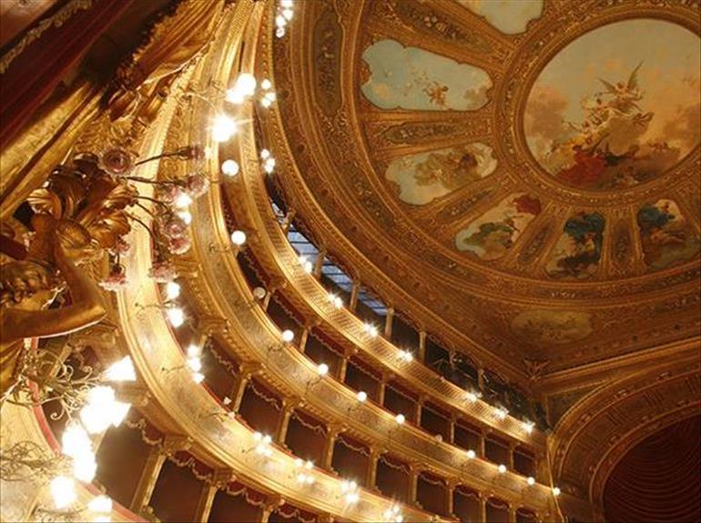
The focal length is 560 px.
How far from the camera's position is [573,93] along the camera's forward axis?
49.7 ft

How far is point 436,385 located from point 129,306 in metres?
9.34

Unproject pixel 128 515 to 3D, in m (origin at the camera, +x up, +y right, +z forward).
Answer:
(-3.29, -2.88, 7.25)

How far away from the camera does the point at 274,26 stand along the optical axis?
38.6 ft

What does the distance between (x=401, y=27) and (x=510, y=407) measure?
1084 centimetres

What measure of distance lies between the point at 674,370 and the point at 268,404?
40.1 feet

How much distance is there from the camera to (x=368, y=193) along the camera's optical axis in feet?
52.0

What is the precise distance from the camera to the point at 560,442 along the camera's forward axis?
16.5 meters

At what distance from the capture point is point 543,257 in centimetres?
1755

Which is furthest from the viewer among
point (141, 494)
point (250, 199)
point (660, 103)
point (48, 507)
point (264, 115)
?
point (660, 103)

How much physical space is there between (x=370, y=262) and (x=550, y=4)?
7.89 m

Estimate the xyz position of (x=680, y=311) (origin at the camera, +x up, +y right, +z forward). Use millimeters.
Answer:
(-1510, 9955, 16859)

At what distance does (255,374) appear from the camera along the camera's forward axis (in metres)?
10.7

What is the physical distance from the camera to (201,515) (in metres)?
8.97

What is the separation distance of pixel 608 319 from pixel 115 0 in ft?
57.3

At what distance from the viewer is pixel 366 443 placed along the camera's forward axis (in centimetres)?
1232

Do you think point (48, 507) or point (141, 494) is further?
point (141, 494)

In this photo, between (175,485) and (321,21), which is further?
(321,21)

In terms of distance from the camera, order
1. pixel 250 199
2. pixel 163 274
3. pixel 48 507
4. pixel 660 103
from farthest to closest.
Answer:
1. pixel 660 103
2. pixel 250 199
3. pixel 48 507
4. pixel 163 274

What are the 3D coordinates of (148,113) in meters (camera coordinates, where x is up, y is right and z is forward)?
(1.27, -1.73, 4.80)

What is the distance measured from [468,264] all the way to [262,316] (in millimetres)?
8958

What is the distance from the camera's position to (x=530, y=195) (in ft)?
54.6

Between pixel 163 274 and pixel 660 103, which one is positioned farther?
pixel 660 103
